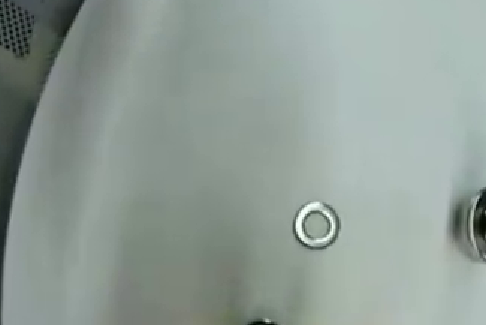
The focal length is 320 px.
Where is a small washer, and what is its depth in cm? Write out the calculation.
Location: (319, 208)
Edges: (306, 246), (326, 204)
Apparent span = √((326 − 306)² + (246 − 204)²) = 47 px
True span ≈ 1.9 cm
Distance from the camera = focal length × true span ÷ apparent span = 320 × 1.9 ÷ 47 = 12.9 cm
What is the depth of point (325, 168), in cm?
13.3
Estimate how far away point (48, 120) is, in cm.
13.7
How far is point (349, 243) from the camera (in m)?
0.13
